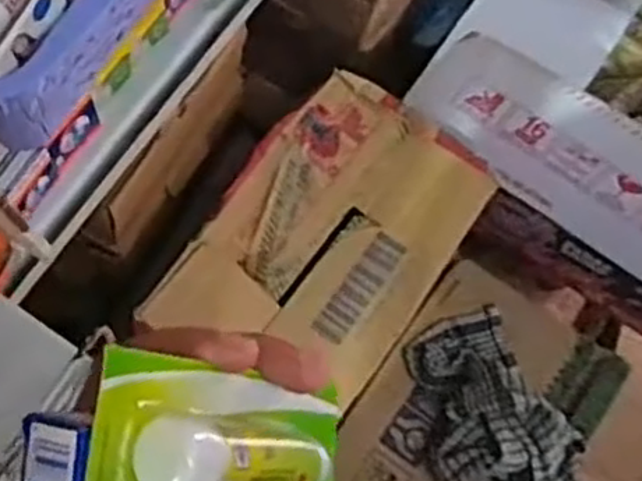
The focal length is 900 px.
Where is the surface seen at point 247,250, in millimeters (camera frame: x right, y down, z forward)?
(-72, 9, 874)

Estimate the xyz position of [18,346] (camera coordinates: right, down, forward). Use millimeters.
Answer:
(-154, 55, 445)

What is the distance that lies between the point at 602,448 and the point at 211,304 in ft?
1.602

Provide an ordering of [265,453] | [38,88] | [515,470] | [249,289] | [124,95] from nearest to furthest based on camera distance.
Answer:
1. [265,453]
2. [38,88]
3. [124,95]
4. [249,289]
5. [515,470]

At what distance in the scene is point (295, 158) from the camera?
2.980 ft

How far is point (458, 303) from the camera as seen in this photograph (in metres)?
1.145

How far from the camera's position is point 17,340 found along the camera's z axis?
1.460 feet

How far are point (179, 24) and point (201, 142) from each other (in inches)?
13.53

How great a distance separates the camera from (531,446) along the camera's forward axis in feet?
3.319

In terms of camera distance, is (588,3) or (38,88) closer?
(38,88)

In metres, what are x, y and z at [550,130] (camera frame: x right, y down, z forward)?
(0.224, -0.111, 0.937)

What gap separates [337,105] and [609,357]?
1.499ft

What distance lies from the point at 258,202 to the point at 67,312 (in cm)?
22.8

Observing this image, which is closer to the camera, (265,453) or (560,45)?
(265,453)

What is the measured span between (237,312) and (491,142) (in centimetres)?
33.1

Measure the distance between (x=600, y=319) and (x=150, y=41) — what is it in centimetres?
85.9

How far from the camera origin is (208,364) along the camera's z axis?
0.746 ft

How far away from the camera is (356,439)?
3.406 ft

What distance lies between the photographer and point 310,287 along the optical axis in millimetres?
884

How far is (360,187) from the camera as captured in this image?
0.918 meters

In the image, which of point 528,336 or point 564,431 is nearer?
point 564,431

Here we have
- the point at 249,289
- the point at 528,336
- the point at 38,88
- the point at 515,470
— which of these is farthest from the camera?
the point at 528,336

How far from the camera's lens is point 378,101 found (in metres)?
0.932
